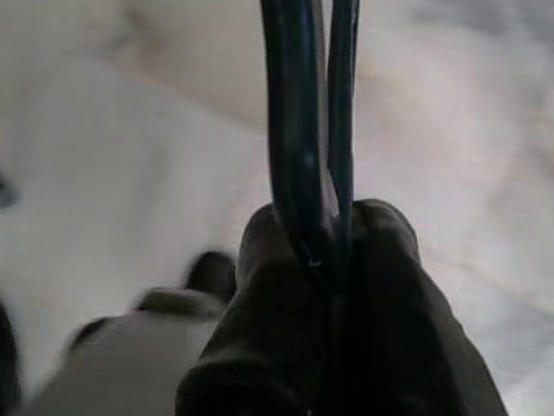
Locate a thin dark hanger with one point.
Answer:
(294, 45)

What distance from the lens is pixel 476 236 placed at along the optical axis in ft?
1.996

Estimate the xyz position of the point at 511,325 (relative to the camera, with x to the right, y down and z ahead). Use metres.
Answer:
(0.271, 0.135, 0.601)

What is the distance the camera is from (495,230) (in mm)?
607

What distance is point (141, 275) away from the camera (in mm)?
624

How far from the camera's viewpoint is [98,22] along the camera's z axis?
25.38 inches

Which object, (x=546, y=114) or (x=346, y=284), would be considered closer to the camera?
(x=346, y=284)

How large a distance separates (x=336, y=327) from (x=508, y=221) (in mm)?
605

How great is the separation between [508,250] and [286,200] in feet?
2.000

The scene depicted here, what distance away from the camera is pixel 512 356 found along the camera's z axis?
59.9cm

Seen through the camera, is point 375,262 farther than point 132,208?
No

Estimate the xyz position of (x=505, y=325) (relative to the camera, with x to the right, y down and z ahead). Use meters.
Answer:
(0.263, 0.135, 0.601)

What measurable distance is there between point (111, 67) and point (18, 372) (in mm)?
379

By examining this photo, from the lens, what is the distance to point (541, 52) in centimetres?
61.8

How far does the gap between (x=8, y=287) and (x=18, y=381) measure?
4.37 inches

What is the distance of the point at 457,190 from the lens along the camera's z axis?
0.612 meters

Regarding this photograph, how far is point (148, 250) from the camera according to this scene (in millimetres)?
625
